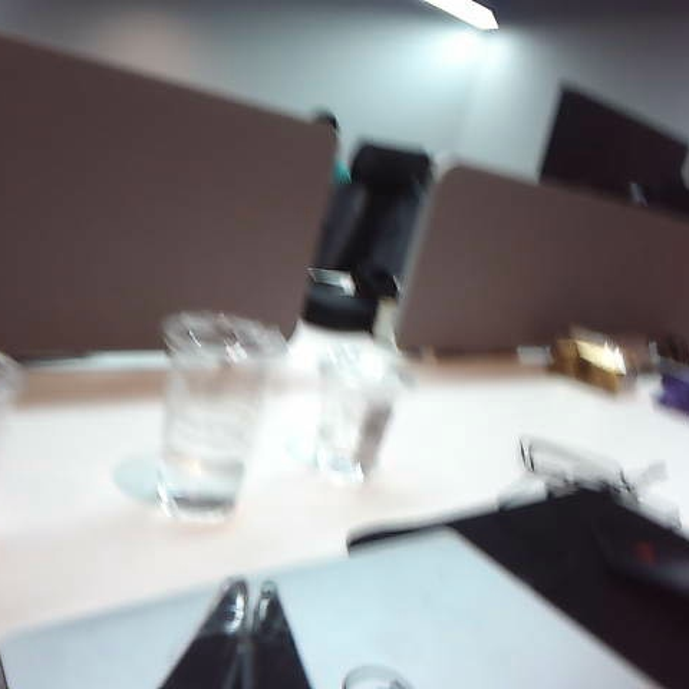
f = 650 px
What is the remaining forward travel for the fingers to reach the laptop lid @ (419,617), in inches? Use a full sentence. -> The approach-axis offset between the TCP and the laptop lid @ (419,617) is 8.3 inches.
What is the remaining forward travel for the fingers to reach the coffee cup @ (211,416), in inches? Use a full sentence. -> The approach-axis offset between the TCP and the coffee cup @ (211,416) is 13.1 inches.
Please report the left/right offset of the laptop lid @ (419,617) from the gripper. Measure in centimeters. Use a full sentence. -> I need to move sideways to line up with the laptop lid @ (419,617), and the move is 7.1 centimeters to the right.
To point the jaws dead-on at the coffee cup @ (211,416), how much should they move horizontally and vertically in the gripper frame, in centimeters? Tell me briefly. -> It's 7.2 centimeters to the left and 20.2 centimeters down.
